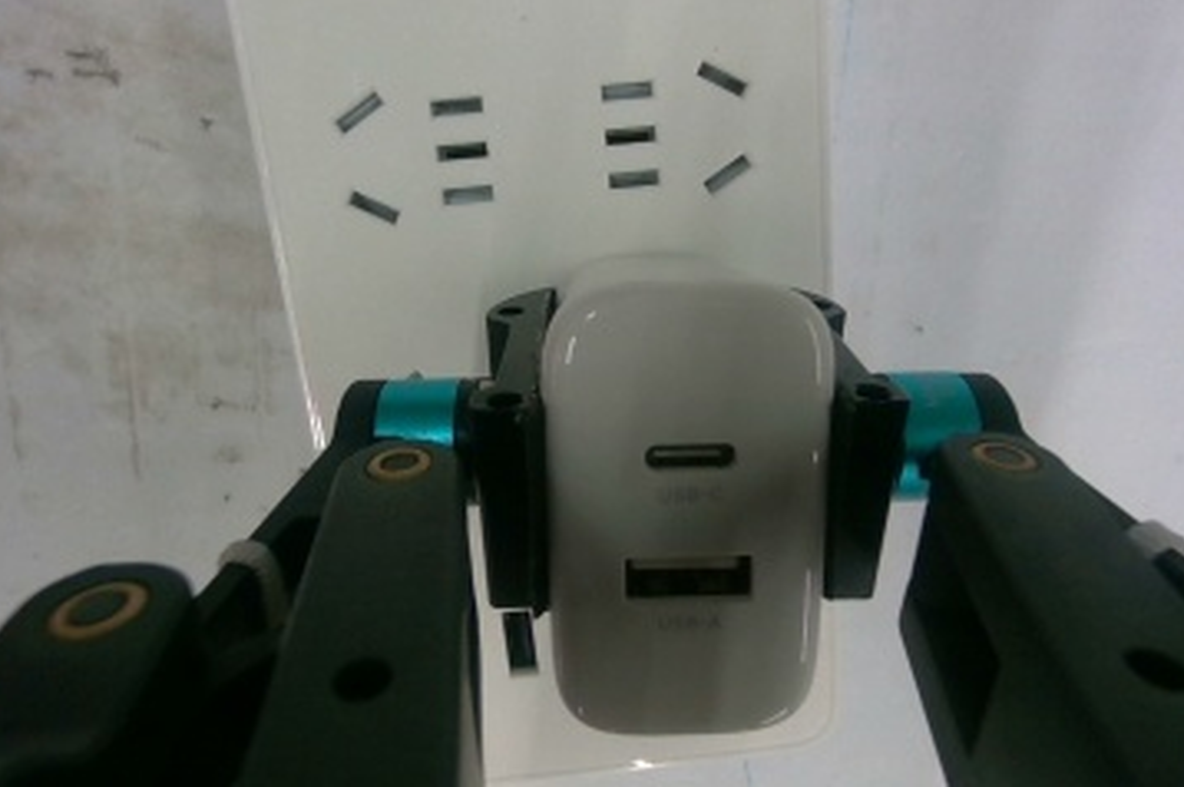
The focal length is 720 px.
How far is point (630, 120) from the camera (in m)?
0.107
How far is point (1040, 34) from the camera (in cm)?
13.4
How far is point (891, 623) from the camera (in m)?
0.160
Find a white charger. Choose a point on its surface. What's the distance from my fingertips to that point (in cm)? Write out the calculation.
Where the fingertips would meet: pixel (657, 431), depth ≈ 11.2 cm
White charger: pixel (686, 388), depth ≈ 8.5 cm
Ahead = object depth − fingertip depth = 8.5 − 11.2 = -2.7 cm
Right of the fingertips ≈ 0.1 cm
Down from the fingertips ≈ -0.7 cm
Distance = √(ahead² + right² + down²) = √((-2.7)² + 0.1² + (-0.7)²) = 2.8 cm
